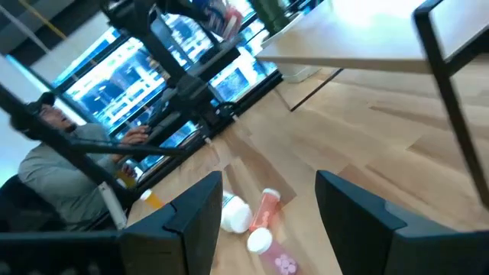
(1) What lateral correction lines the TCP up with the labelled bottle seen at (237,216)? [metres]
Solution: 0.029 meters left
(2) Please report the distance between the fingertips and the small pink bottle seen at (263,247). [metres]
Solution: around 0.156 meters
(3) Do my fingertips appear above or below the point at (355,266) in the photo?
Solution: above
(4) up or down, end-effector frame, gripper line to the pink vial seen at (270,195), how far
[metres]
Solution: 0.146 meters down
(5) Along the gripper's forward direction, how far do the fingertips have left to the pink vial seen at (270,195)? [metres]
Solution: around 0.209 meters
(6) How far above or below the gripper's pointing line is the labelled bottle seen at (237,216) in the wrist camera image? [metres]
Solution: 0.172 meters down
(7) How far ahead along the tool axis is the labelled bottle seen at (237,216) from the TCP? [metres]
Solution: around 0.195 meters
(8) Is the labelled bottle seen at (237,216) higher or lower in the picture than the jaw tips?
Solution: lower
